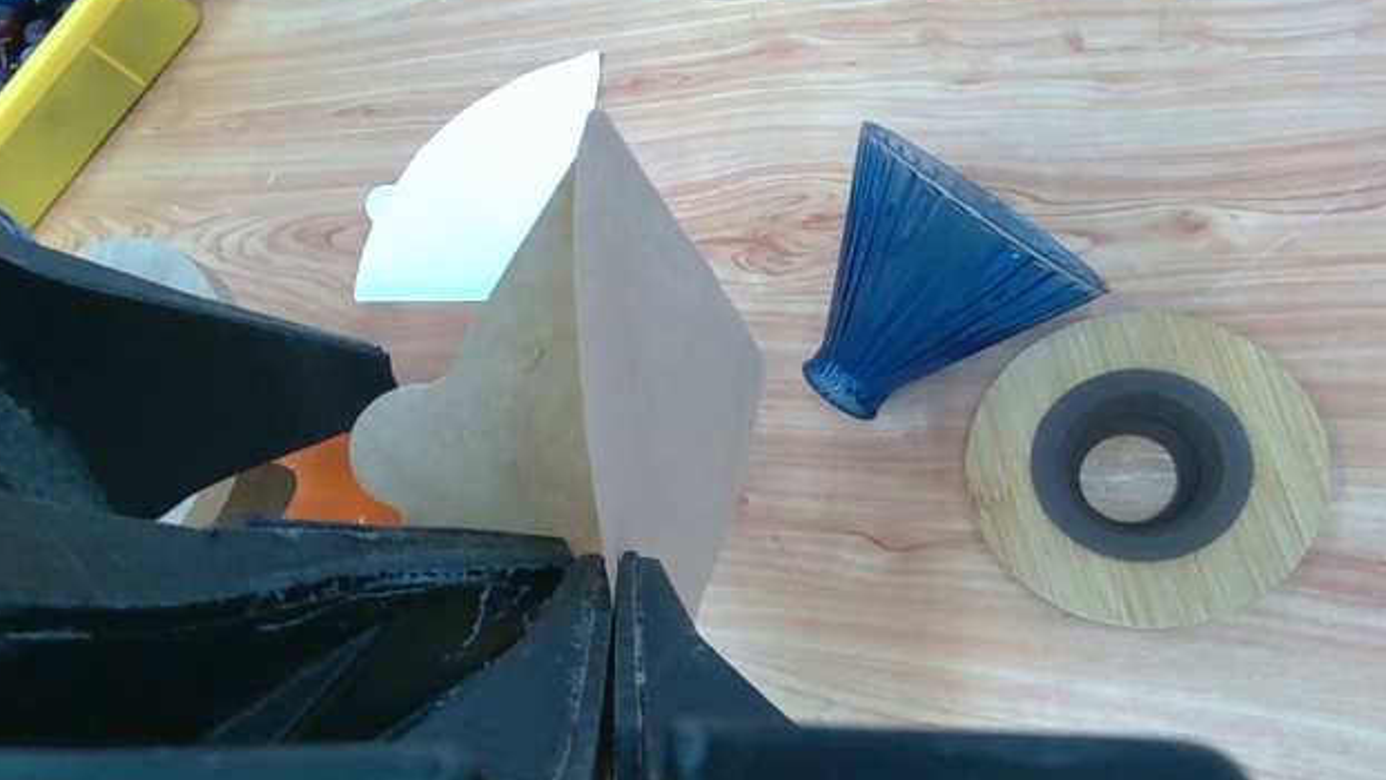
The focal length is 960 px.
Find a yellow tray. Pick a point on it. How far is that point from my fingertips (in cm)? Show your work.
Where the fingertips would meet: pixel (576, 576), depth ≈ 14.9 cm
Yellow tray: pixel (114, 41), depth ≈ 50.7 cm
Ahead = object depth - fingertip depth = 50.7 - 14.9 = 35.8 cm
Right of the fingertips ≈ -26.1 cm
Down from the fingertips ≈ -24.2 cm
Straight-line distance = √(ahead² + right² + down²) = √(35.8² + (-26.1)² + (-24.2)²) = 50.5 cm
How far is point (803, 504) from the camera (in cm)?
35.3
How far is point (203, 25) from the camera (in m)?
0.539
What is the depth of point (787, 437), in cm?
36.0
